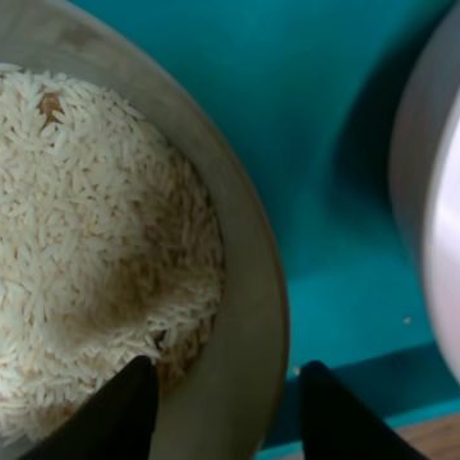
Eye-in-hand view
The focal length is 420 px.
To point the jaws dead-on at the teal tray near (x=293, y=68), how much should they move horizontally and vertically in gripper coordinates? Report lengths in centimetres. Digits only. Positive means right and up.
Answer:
1.6, 6.3
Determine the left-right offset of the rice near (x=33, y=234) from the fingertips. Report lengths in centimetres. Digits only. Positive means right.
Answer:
-5.0
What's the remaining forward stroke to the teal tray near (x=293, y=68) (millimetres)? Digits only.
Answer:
40
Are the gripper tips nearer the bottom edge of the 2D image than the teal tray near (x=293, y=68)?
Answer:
yes
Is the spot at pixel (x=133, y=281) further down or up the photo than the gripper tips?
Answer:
up
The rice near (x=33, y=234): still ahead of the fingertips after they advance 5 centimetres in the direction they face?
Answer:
no
